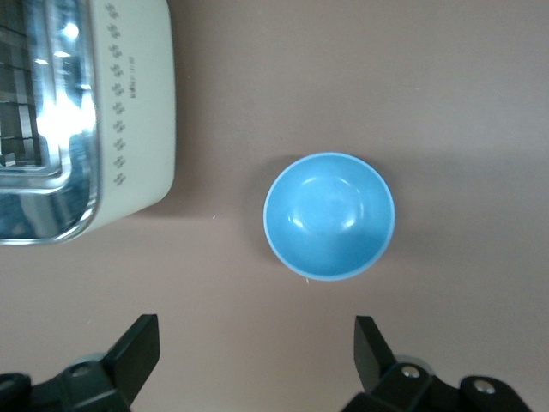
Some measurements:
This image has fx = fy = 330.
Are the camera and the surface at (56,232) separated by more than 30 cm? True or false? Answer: false
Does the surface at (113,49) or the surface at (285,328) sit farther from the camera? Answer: the surface at (285,328)
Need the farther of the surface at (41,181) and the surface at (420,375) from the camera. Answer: the surface at (41,181)
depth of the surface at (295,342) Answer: approx. 42.7 cm
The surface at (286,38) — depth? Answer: approx. 36.0 cm
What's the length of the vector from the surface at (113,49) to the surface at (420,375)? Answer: approx. 26.4 cm
